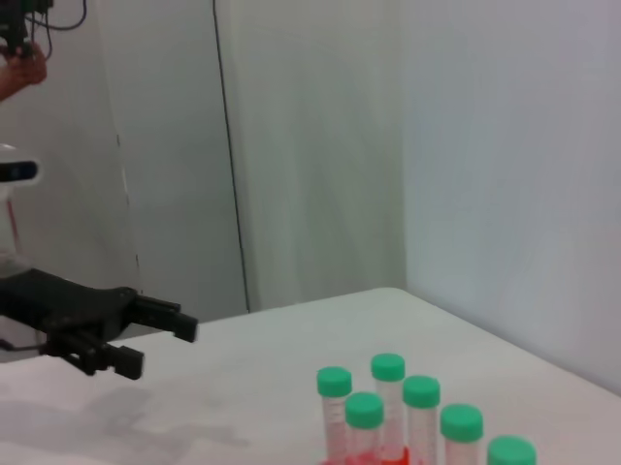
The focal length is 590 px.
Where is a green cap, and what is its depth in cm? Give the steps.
Location: (460, 418)
Endpoints: (441, 423), (482, 423)
Apparent size = 482 − 441 = 41 px
True size ≈ 2.2 cm
Distance from the camera = focal length × true size / apparent size = 590 × 2.2 / 41 = 31.7 cm
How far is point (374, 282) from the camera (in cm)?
111.0
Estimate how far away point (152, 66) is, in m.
1.76
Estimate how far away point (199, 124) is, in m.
1.82
